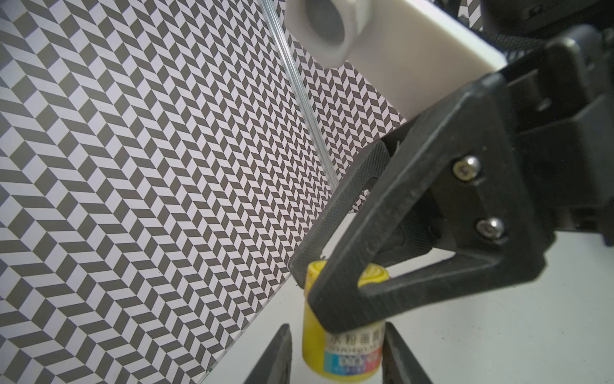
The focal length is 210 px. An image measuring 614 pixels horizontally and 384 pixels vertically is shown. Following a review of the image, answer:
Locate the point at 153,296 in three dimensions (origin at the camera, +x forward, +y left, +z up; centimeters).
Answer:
(41.0, 33.1, -16.1)

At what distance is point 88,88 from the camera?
0.356m

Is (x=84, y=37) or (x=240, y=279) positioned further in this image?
(x=240, y=279)

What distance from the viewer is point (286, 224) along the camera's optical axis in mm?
674

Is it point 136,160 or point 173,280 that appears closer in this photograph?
point 136,160

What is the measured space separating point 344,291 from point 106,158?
0.497 metres

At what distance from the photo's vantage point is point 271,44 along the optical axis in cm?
66.5

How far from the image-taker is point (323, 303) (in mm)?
70

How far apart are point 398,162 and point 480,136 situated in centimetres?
2.3

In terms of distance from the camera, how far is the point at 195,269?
1.535ft

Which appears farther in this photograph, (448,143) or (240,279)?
(240,279)

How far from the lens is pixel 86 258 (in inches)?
13.58

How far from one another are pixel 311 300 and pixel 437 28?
0.327 ft

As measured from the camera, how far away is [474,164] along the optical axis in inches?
2.61

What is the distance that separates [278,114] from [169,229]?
1.423ft

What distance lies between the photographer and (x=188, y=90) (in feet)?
1.557

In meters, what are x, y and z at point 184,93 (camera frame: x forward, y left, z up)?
(0.470, 0.310, 0.233)

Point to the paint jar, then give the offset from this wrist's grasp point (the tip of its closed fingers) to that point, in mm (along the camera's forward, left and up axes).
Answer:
(315, 346), offset (-16, 4, 2)
